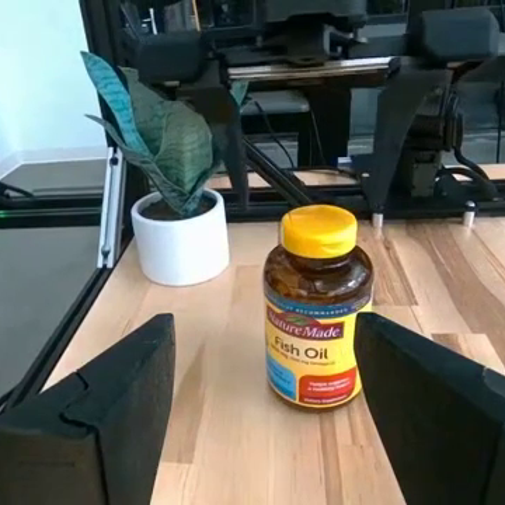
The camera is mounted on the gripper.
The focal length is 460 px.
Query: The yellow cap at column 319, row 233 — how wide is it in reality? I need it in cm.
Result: ~4.2cm.
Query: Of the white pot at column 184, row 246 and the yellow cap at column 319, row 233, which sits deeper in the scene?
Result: The white pot.
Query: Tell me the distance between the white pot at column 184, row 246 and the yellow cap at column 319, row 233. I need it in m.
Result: ~0.215m.
